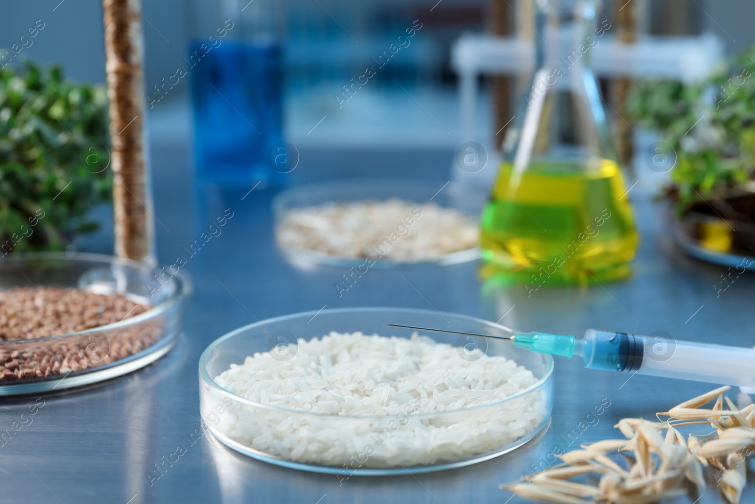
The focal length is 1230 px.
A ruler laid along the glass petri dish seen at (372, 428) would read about 0.10 m.
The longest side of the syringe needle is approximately 0.04 m.
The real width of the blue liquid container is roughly 0.04 m.
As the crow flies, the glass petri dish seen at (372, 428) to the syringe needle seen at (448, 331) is 0.07 m.
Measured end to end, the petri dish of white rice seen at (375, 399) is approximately 0.10 m.
